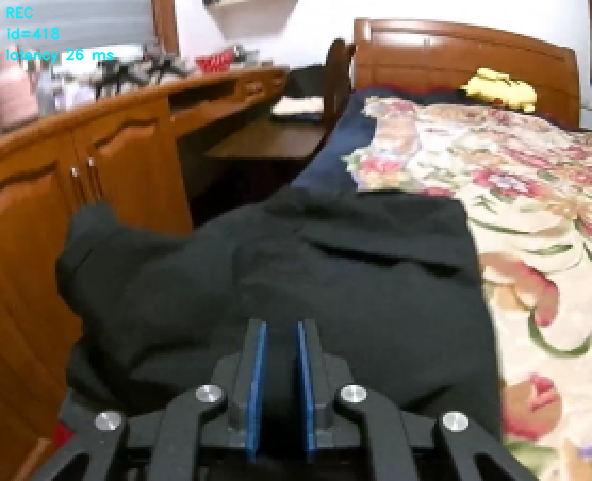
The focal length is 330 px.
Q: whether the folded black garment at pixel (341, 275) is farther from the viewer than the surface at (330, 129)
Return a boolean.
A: false
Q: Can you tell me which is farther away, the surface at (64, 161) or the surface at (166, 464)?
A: the surface at (64, 161)
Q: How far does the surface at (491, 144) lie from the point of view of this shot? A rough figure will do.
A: roughly 98 cm
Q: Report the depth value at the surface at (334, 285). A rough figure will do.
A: roughly 20 cm
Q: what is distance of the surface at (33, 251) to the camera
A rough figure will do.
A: roughly 51 cm
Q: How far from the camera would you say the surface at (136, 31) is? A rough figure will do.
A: roughly 122 cm
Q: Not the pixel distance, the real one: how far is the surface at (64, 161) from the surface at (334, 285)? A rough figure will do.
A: roughly 67 cm
